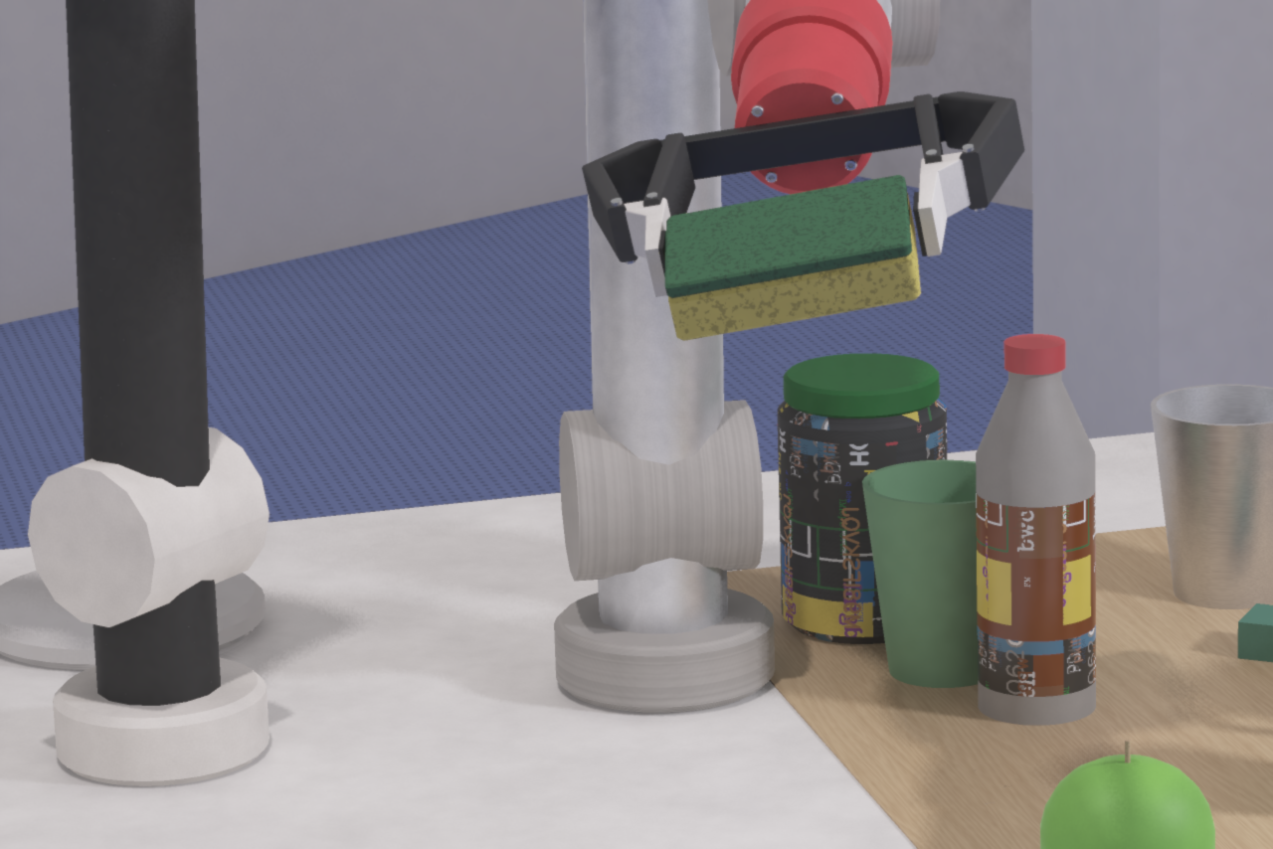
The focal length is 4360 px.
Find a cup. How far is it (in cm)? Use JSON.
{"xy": [1217, 492], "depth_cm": 230.6}
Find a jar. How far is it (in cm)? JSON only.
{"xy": [826, 474], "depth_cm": 226.7}
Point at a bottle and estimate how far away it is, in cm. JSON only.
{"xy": [1035, 546], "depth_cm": 213.7}
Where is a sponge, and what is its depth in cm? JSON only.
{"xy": [791, 257], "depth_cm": 170.7}
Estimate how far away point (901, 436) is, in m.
2.26
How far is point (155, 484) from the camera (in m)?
2.09
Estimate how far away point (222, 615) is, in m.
2.32
